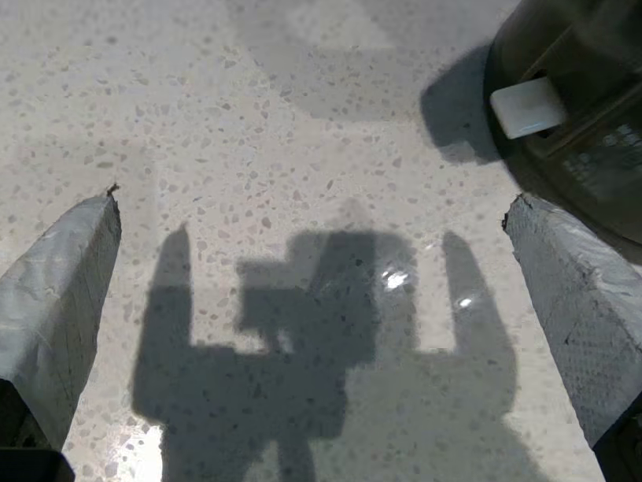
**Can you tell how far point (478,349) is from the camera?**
Point (478,349) lies at roughly 194 millimetres from the camera.

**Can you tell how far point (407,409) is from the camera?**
Point (407,409) lies at roughly 183 millimetres from the camera.

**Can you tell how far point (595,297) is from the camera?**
Point (595,297) lies at roughly 95 millimetres from the camera.

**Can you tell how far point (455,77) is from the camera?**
Point (455,77) lies at roughly 234 millimetres from the camera.

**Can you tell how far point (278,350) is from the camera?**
Point (278,350) lies at roughly 183 millimetres from the camera.

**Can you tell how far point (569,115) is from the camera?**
Point (569,115) lies at roughly 175 millimetres from the camera.

